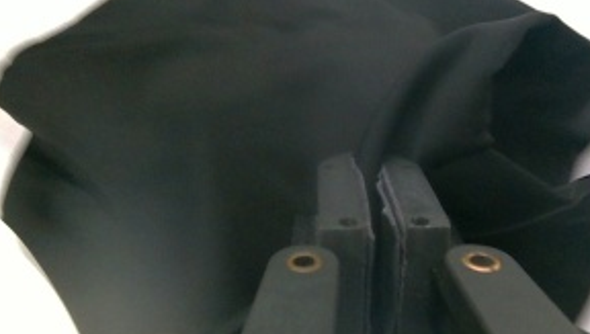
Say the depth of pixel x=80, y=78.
In this image, the depth of pixel x=80, y=78 is roughly 7.9 inches.
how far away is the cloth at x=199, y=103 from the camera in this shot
The cloth at x=199, y=103 has a depth from the camera of 7.4 inches.
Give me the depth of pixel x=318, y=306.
The image puts pixel x=318, y=306 at a depth of 2.4 inches.
